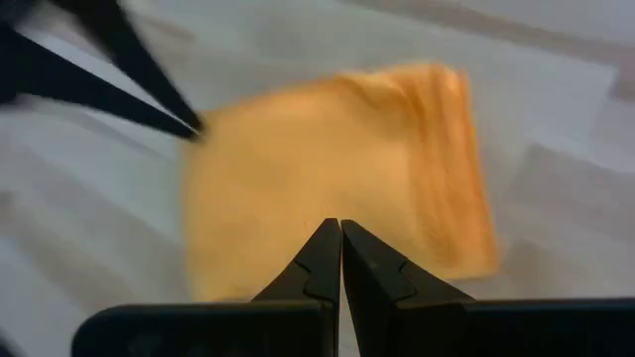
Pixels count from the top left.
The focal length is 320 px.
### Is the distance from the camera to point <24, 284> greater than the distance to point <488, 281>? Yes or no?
Yes.

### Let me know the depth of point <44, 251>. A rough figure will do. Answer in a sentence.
I'd say 0.24 m.

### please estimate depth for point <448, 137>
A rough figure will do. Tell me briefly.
Close to 0.15 m.

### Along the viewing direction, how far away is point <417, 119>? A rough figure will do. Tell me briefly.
Looks like 0.15 m.

